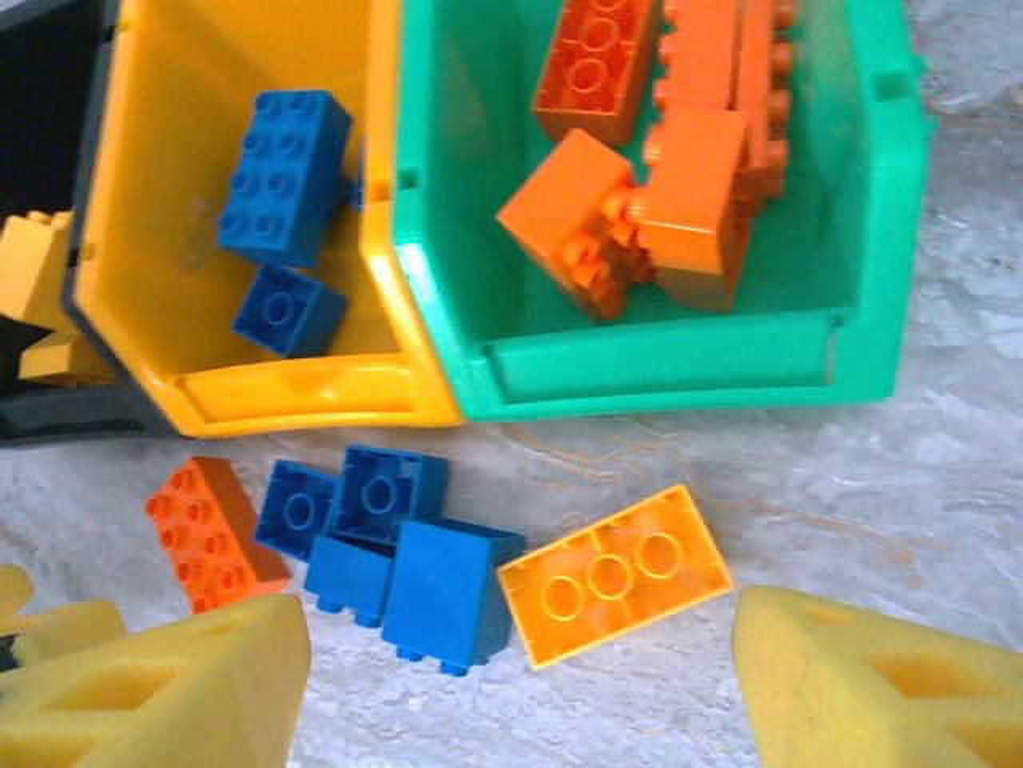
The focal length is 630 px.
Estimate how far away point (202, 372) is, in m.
0.224
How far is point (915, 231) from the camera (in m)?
0.131
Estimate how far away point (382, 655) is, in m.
0.229
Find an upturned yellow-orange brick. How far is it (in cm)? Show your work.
Location: (616, 576)
Opposite edges: (511, 616), (709, 535)
Apparent span = √((709 - 511)² + (616 - 535)²) = 214 px
Actual span ≈ 6.4 cm
Depth = focal length · actual span / apparent span = 630 · 6.4 / 214 = 18.8 cm
